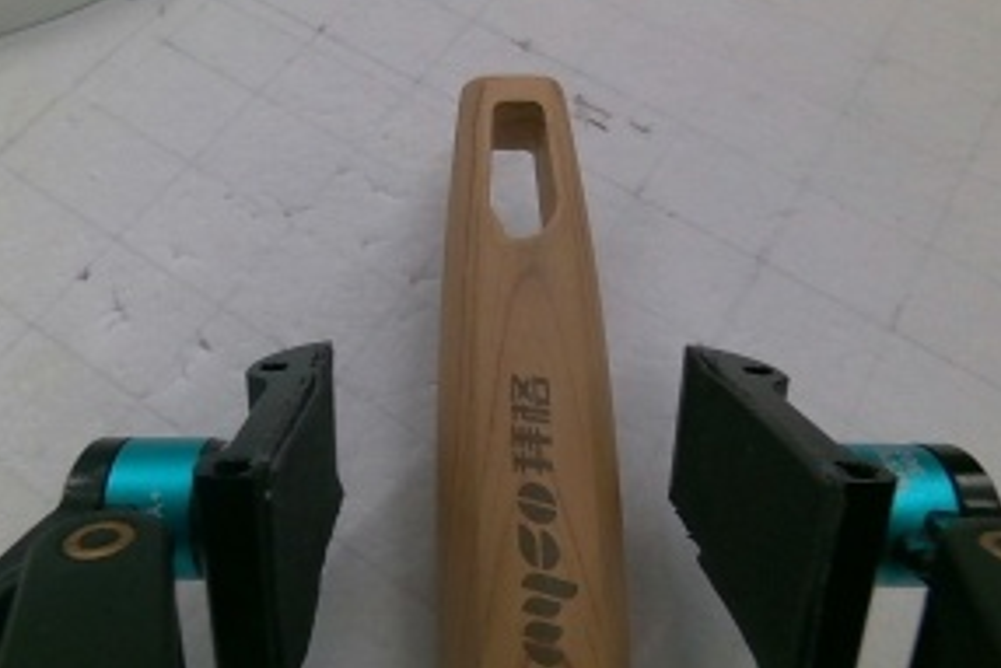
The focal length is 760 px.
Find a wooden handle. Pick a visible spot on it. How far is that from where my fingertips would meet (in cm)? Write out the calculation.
Where the fingertips would meet: at (499, 417), depth ≈ 11.4 cm
Wooden handle: at (530, 473), depth ≈ 9.2 cm
Forward = object depth - fingertip depth = 9.2 - 11.4 = -2.2 cm
Right of the fingertips ≈ 0.2 cm
Down from the fingertips ≈ 0.5 cm
Straight-line distance = √(forward² + right² + down²) = √((-2.2)² + 0.2² + 0.5²) = 2.3 cm
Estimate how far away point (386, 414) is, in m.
0.119
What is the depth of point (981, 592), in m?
0.060
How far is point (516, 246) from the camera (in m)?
0.103
